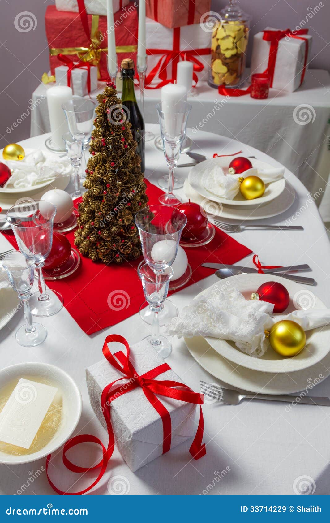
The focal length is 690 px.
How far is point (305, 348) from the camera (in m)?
1.135
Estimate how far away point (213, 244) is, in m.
1.408
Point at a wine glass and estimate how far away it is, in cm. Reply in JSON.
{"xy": [36, 248], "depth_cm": 117.7}
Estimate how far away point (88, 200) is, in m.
1.325
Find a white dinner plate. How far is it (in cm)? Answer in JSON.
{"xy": [243, 210], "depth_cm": 149.9}
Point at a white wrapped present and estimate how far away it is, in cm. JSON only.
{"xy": [139, 409], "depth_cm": 100.0}
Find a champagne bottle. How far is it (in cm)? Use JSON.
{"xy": [133, 107], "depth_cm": 156.6}
